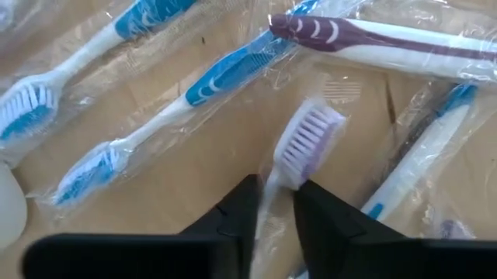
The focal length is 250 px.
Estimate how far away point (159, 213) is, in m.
0.108
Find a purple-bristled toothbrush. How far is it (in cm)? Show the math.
Pixel: (404, 49)
Endpoints: (379, 66), (386, 24)
Apparent span = √((386 − 379)² + (66 − 24)²) = 43 px
Actual span ≈ 1.3 cm
Depth = focal length × actual span / apparent span = 250 × 1.3 / 43 = 7.6 cm
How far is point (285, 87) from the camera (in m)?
0.094
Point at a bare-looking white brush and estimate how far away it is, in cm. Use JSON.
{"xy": [307, 139], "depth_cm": 8.9}
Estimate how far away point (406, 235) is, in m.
0.102
